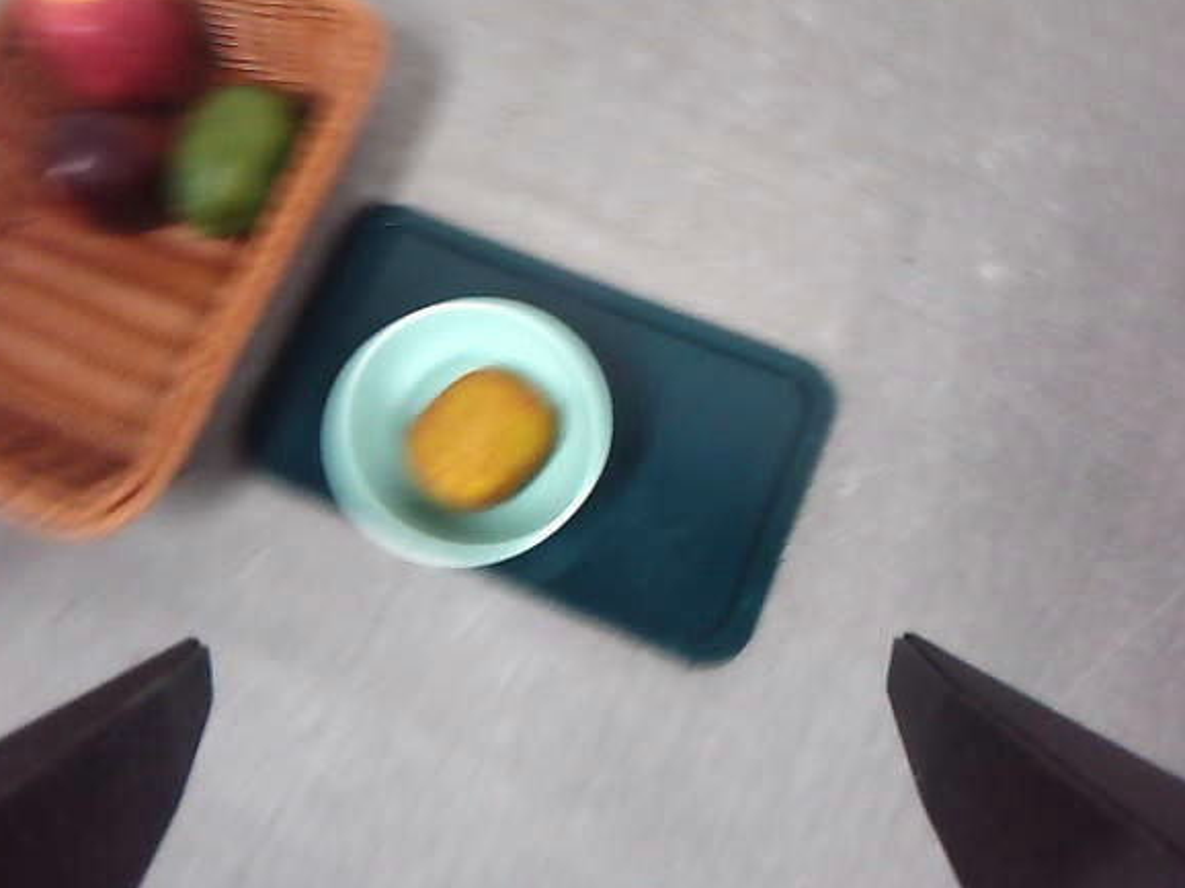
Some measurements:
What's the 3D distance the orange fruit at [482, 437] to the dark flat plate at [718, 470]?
~120 millimeters

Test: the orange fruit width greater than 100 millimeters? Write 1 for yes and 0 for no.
0

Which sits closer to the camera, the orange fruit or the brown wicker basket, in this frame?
That's the orange fruit.

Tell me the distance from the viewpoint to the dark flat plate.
That's 452 millimeters.

